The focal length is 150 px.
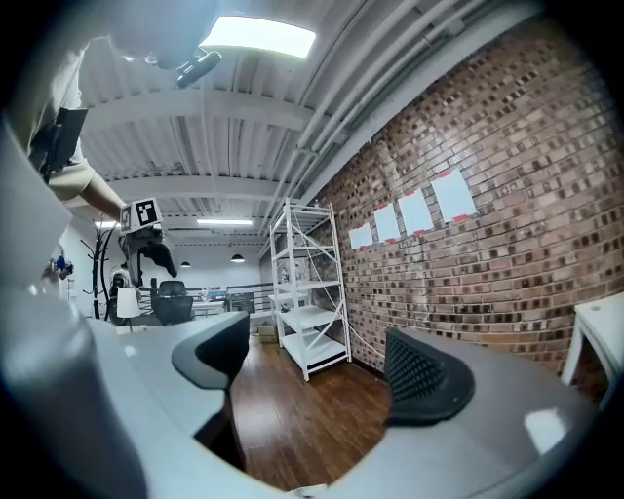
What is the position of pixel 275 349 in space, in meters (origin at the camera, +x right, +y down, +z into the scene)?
(-0.565, 1.622, 1.967)

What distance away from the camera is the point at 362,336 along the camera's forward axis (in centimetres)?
138.5

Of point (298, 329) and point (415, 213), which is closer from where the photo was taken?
point (415, 213)

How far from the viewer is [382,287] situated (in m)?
1.199

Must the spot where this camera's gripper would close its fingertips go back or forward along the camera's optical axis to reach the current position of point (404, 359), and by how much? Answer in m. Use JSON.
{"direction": "back", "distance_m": 0.049}

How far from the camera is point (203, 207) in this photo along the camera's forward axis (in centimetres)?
319.7

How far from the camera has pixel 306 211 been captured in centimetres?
171.2

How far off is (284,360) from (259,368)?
1.138 ft

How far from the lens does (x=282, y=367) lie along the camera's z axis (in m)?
1.474

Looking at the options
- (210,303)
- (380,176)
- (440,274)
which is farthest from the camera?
(210,303)

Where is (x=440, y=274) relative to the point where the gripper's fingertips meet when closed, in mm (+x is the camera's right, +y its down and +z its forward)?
(838, 141, 665)

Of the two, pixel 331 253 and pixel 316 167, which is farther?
pixel 316 167

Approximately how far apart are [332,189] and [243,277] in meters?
4.860

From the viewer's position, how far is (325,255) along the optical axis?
207.6cm

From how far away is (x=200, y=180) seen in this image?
2.110 m

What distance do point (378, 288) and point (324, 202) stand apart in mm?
1389

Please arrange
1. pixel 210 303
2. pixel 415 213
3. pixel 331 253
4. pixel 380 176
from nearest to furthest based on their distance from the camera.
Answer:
pixel 415 213, pixel 380 176, pixel 331 253, pixel 210 303

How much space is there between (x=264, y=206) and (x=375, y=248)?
3.212 m

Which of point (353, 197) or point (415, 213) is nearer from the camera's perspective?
point (415, 213)

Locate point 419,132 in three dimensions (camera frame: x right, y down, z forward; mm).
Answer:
(808, -845, 797)

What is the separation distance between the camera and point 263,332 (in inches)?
86.98

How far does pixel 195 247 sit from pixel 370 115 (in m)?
6.265

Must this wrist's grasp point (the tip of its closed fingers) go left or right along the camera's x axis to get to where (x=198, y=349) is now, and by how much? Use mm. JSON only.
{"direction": "left", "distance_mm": 33}

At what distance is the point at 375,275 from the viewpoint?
1273 millimetres

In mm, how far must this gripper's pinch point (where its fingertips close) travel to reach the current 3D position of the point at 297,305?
1387

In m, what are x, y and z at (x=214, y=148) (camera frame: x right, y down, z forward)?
(-1.415, -1.401, 1.699)

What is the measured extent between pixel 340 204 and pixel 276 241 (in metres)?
3.578
